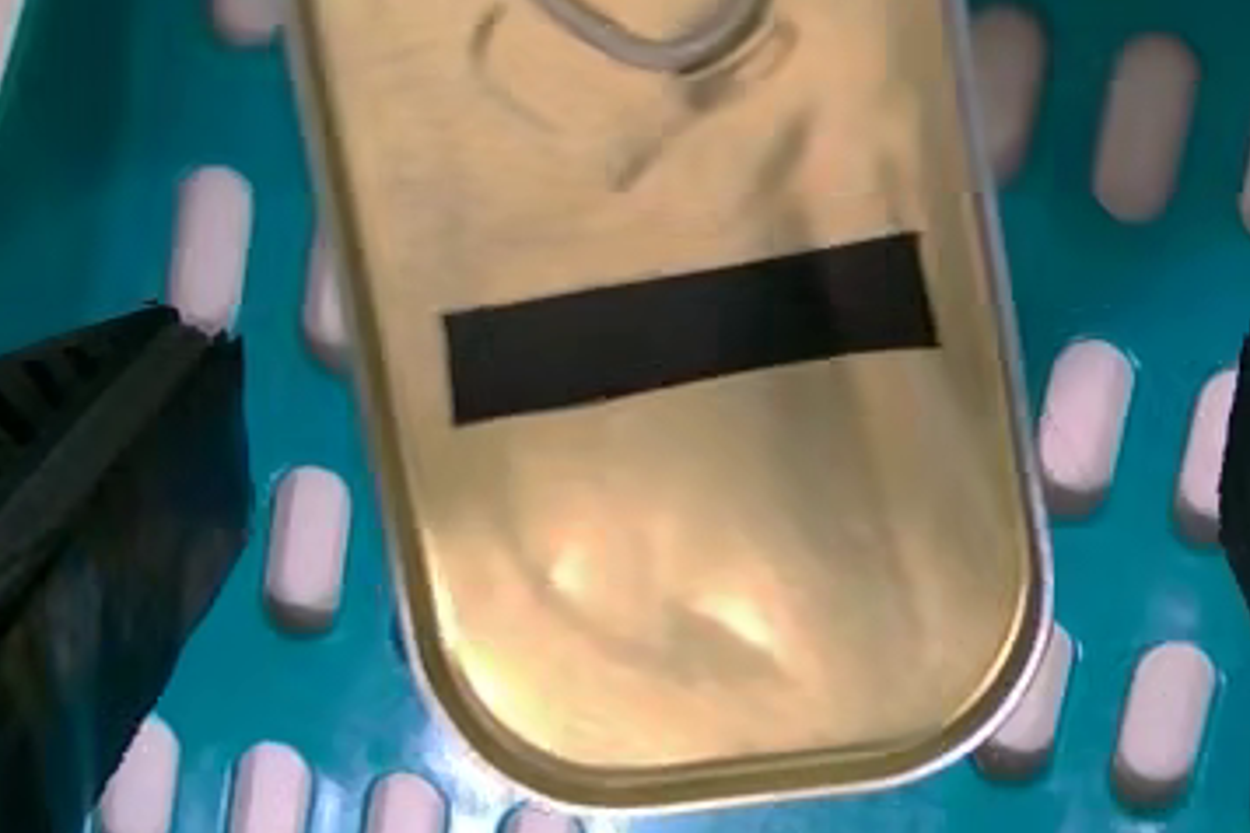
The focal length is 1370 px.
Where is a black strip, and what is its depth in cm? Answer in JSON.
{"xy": [824, 302], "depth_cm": 11.0}
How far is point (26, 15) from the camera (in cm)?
14.9
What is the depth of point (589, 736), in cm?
11.2
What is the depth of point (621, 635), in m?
0.112
